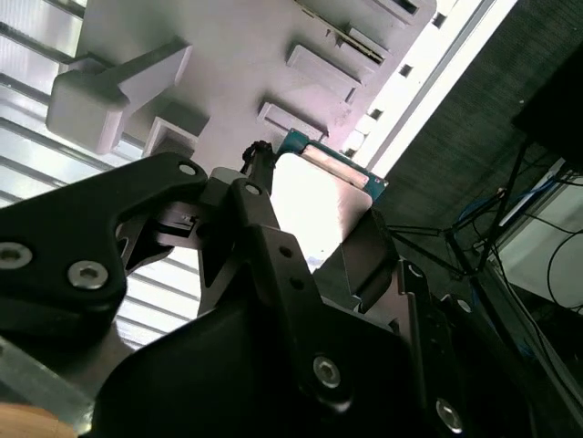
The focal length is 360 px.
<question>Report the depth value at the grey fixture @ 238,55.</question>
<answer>27.2 cm</answer>
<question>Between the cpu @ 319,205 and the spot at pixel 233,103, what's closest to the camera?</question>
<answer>The cpu @ 319,205</answer>
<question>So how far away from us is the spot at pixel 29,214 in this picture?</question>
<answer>7.0 cm</answer>
